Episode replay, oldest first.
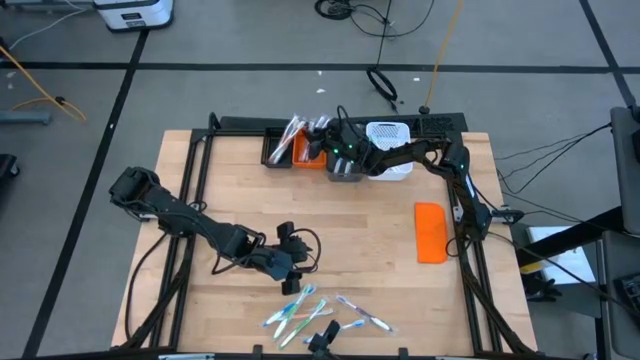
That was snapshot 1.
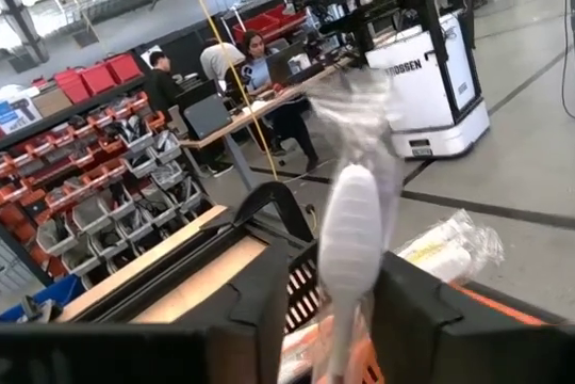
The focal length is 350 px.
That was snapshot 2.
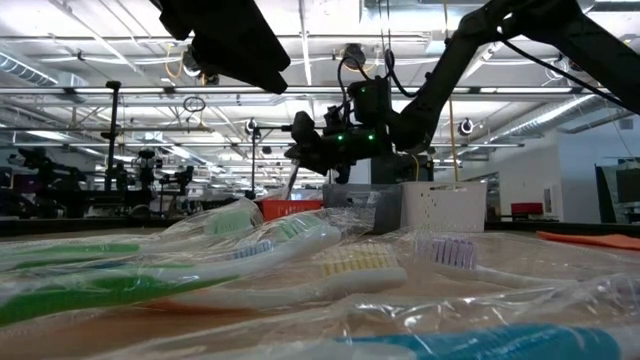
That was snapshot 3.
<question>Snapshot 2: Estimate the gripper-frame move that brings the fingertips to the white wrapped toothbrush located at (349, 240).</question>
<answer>right by 5mm, up by 16mm, back by 23mm</answer>
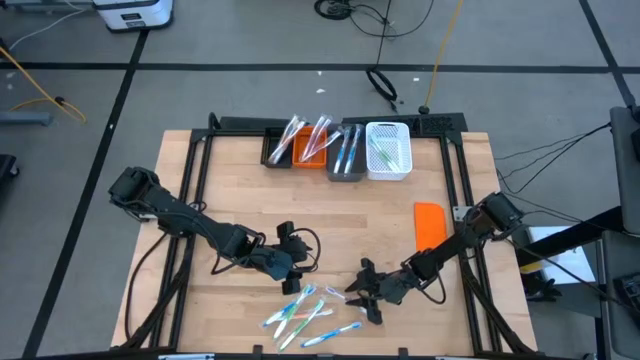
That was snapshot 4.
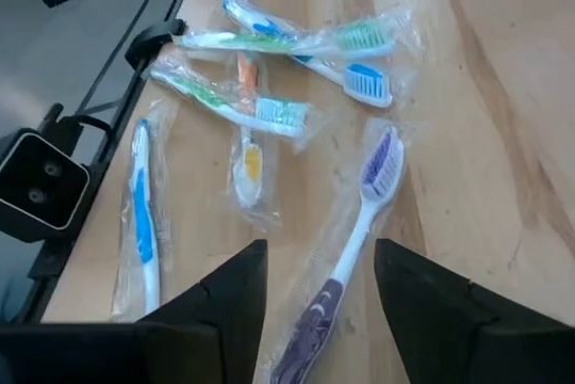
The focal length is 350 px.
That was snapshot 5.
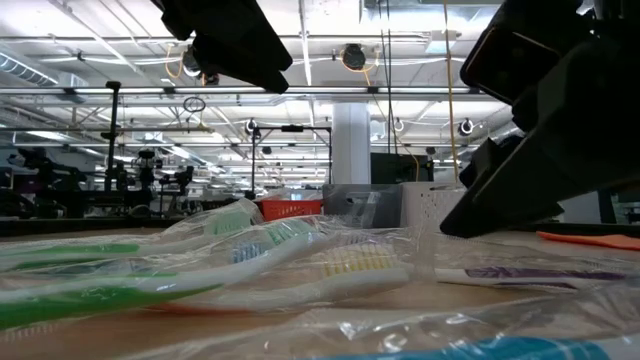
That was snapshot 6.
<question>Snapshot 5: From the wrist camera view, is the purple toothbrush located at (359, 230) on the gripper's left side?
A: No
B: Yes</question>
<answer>A</answer>
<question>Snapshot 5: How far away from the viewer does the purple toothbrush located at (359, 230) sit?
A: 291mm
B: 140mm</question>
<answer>B</answer>
